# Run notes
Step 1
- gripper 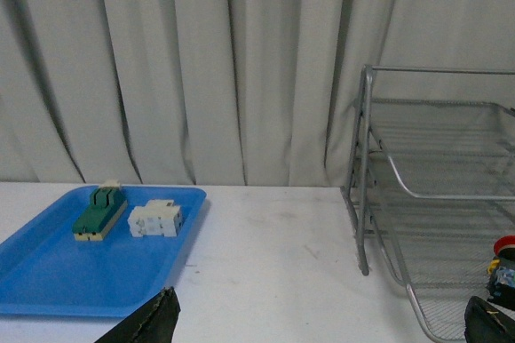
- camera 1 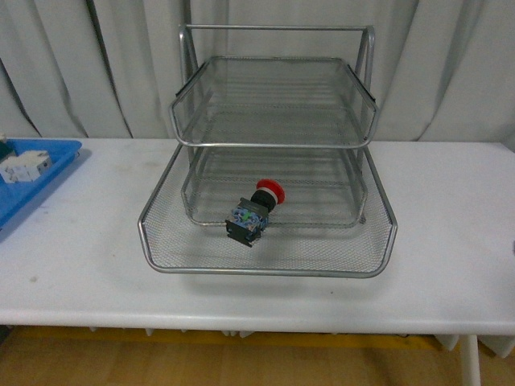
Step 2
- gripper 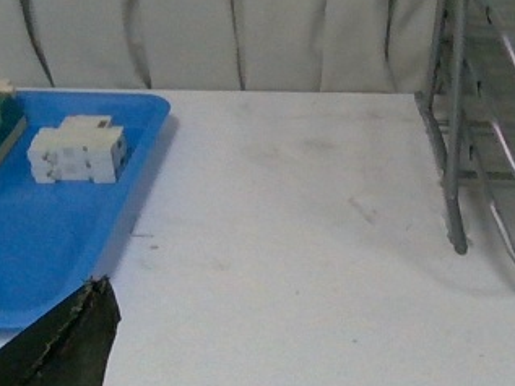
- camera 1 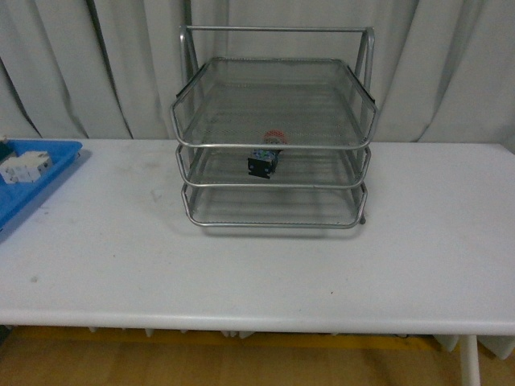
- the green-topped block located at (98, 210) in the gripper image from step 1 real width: 5 cm
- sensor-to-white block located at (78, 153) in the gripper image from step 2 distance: 56 cm
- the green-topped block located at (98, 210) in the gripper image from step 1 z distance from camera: 58 cm
